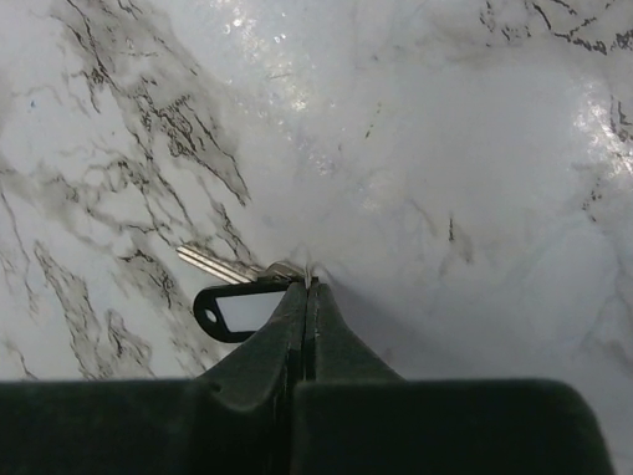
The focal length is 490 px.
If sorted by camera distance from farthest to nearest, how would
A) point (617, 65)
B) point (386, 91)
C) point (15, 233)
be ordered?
point (15, 233) > point (386, 91) > point (617, 65)

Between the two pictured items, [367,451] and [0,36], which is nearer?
[367,451]

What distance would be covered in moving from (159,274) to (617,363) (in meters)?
0.149

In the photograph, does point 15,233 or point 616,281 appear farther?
point 15,233

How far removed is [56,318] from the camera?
207 mm

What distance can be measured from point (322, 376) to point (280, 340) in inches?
0.82

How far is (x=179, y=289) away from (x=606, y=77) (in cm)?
14.7

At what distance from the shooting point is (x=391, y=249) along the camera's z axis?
145 mm

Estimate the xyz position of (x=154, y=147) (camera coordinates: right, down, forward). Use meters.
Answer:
(-0.054, -0.030, 0.164)

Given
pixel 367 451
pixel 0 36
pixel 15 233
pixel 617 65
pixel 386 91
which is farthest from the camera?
pixel 15 233

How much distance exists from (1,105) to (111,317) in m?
0.090

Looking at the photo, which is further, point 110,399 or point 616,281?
point 616,281

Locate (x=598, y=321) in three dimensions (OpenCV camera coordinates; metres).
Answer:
(0.076, 0.023, 0.129)

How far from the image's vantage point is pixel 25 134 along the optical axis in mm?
183

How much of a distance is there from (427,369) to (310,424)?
0.421 ft

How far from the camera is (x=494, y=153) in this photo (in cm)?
12.6

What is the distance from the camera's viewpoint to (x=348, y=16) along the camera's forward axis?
130 millimetres

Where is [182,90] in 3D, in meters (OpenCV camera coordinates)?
(-0.042, -0.046, 0.154)

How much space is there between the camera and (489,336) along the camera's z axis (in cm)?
14.2

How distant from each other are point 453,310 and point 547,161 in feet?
0.163

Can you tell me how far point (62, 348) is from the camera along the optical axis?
0.211m

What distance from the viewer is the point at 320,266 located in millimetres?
155

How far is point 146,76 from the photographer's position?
6.19 inches
